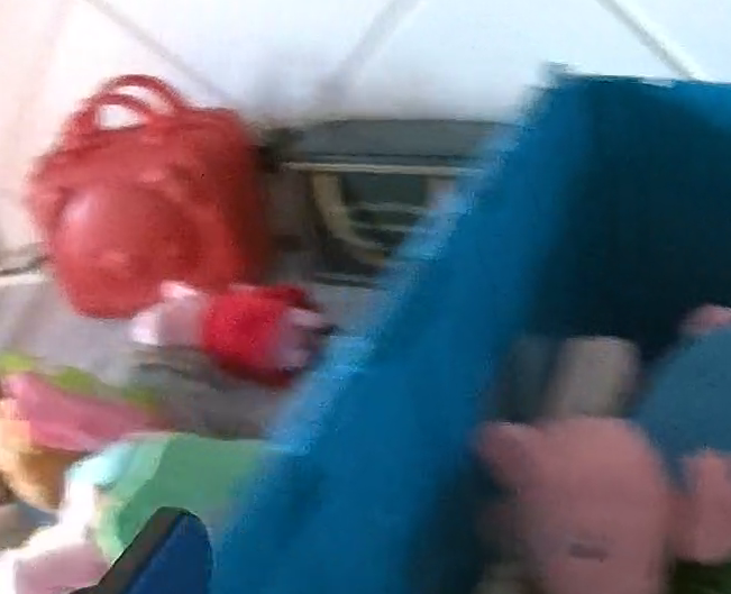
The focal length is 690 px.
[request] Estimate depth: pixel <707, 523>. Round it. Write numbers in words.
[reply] twenty-eight centimetres
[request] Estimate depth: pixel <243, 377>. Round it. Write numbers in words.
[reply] seventy-one centimetres
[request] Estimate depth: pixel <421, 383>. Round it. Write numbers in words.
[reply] twenty-nine centimetres
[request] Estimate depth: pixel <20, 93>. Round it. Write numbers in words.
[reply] ninety-seven centimetres
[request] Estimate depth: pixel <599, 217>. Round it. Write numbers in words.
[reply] fifty-five centimetres
